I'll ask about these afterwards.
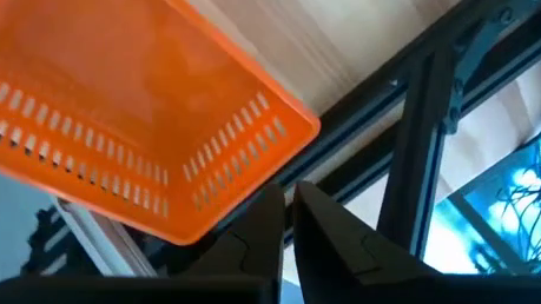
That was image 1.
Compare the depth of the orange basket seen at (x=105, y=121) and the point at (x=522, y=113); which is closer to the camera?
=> The orange basket seen at (x=105, y=121).
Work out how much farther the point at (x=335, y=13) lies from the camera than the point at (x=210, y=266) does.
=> Approximately 17.7cm.
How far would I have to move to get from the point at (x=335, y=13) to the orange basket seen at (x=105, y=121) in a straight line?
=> Approximately 15.9cm.
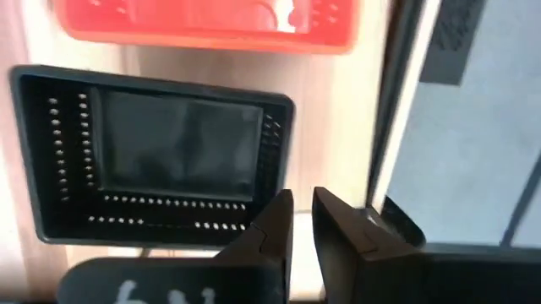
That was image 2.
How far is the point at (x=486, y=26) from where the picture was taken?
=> Approximately 112.4cm.
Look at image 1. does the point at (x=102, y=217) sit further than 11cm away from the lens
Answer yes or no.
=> Yes.
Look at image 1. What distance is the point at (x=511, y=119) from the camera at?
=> Approximately 35.8cm.
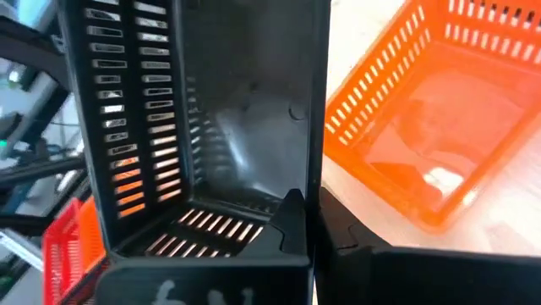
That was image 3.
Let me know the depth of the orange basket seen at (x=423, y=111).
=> Approximately 24.1cm.
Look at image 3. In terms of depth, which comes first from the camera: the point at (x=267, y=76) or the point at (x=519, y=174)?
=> The point at (x=267, y=76).
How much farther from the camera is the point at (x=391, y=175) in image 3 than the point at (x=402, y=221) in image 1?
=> 3.2cm.
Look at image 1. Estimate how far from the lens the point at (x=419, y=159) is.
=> Approximately 22.4cm.
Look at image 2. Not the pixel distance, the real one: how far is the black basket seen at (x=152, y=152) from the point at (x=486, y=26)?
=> Approximately 142.1cm.
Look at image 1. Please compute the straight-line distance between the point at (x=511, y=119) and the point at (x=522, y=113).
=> Approximately 1.2cm.
